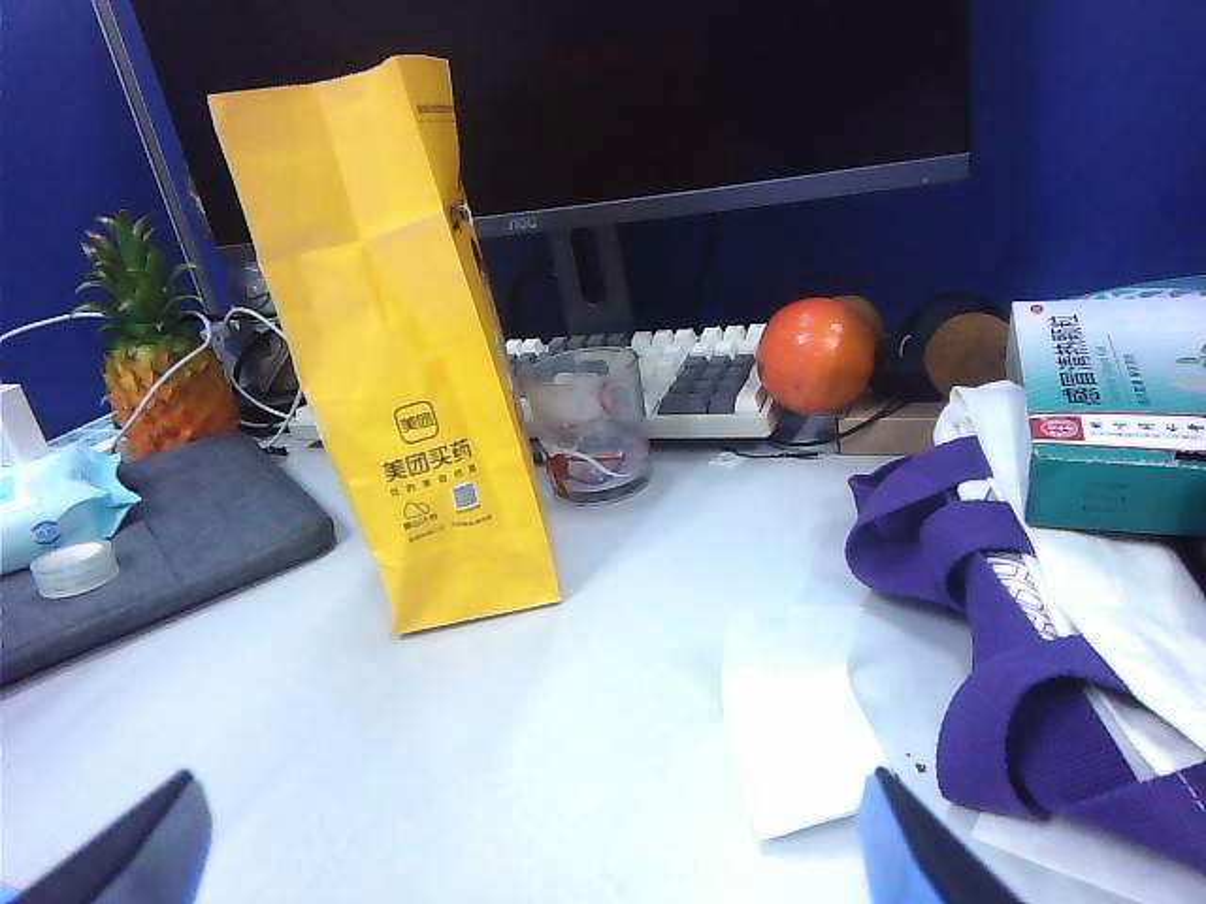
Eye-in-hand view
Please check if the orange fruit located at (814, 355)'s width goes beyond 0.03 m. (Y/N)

Y.

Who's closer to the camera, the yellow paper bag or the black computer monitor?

Looks like the yellow paper bag.

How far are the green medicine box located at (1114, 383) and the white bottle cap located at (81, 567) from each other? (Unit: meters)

That's roughly 0.588 m.

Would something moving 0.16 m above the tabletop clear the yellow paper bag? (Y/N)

N.

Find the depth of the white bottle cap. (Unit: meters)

I'd say 0.545 m.

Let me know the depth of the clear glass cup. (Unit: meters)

Estimated at 0.555 m.

